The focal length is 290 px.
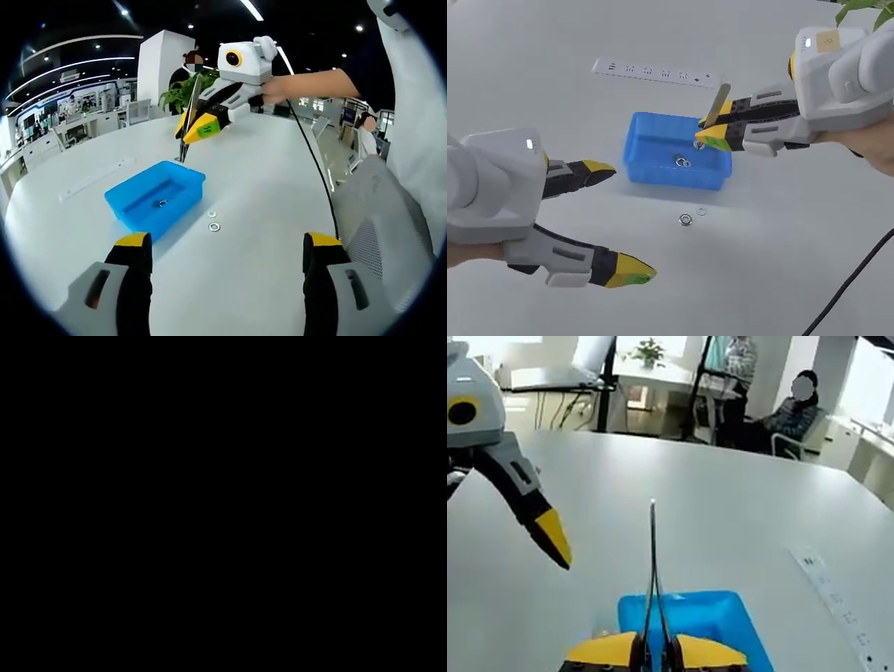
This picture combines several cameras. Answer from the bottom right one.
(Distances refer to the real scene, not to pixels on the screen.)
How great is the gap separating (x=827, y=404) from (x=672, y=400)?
2.592 m

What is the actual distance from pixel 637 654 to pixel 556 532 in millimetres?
150

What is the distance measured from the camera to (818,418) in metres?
2.018

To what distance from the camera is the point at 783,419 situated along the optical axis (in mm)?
2126

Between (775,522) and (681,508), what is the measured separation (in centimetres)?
18.5

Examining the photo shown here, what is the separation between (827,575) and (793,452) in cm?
191.3

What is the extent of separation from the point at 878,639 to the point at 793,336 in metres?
4.647

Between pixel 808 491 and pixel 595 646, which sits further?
pixel 808 491

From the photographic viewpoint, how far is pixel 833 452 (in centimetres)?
286.3

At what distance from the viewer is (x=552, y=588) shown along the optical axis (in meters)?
0.293

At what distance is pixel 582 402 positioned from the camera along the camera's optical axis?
357.5 centimetres

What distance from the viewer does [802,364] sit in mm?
3541

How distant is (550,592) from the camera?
0.944 feet

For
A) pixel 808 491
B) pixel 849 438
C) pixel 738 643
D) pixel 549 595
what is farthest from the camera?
pixel 849 438

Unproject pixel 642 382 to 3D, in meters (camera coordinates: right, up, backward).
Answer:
(-0.211, 0.950, -2.098)

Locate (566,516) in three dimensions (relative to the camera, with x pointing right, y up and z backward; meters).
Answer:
(-0.155, -0.019, -0.410)

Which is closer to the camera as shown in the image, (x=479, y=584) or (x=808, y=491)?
(x=479, y=584)

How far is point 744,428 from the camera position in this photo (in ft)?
7.492

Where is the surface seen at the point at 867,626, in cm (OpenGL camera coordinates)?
(29.4, -17.9, -32.3)

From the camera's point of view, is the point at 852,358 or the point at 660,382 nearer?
the point at 660,382

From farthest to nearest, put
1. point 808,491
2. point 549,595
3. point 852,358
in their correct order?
point 852,358
point 808,491
point 549,595

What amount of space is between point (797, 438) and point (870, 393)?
140.25 inches

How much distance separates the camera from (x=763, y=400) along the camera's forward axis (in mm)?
4194
